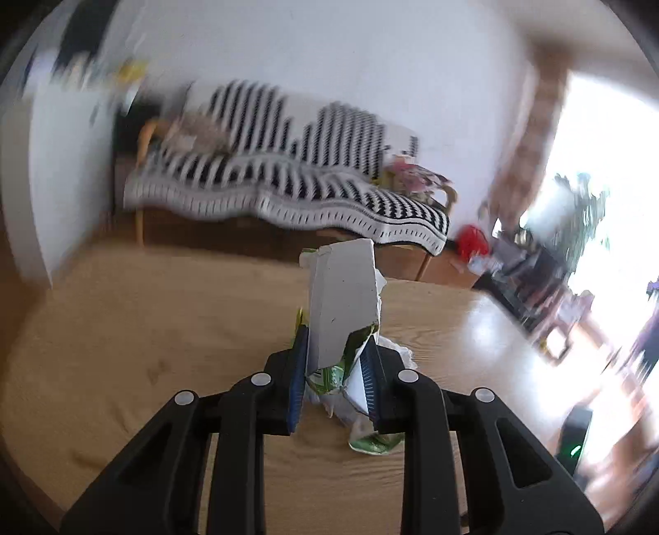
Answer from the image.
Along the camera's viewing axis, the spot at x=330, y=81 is 1.34 m out.
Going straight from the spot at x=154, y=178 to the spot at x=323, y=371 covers 1.11 m.
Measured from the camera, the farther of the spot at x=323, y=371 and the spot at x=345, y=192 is the spot at x=345, y=192.
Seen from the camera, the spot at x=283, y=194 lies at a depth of 1.01 m.
